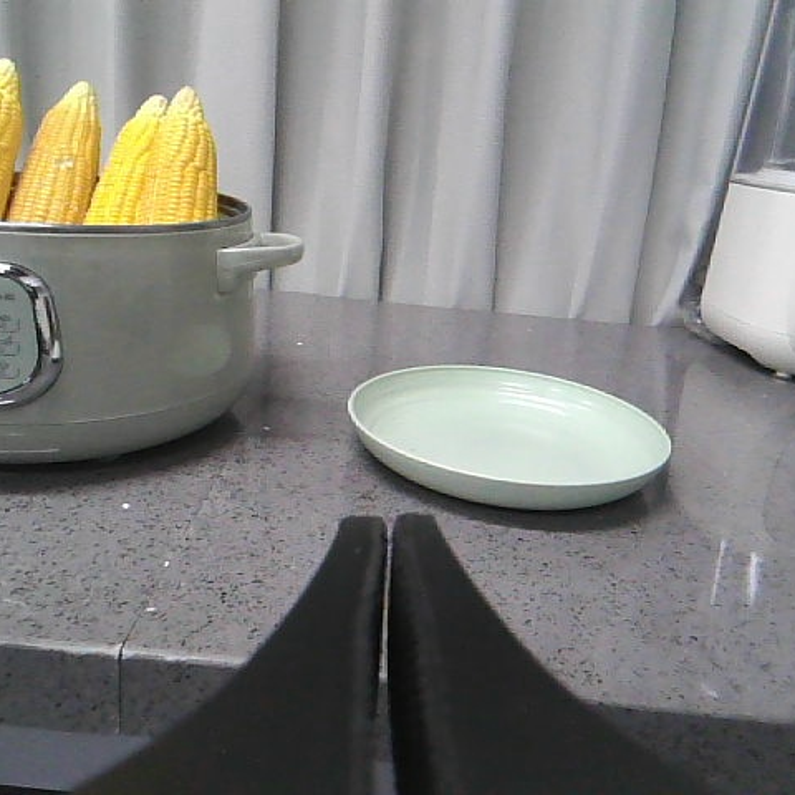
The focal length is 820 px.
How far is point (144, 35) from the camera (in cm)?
85.3
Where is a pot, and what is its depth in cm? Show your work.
Position in the image: (25, 343)
Endpoints: (65, 459), (81, 228)
Size in pixels = √((81 − 65)² + (459 − 228)²) = 232 px
Actual size ≈ 12.0 cm
Depth = focal length × actual size / size in pixels = 820 × 12.0 / 232 = 42.4 cm
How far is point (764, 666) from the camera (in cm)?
34.1
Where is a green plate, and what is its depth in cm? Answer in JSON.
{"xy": [482, 434], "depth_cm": 53.9}
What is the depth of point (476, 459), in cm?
50.2
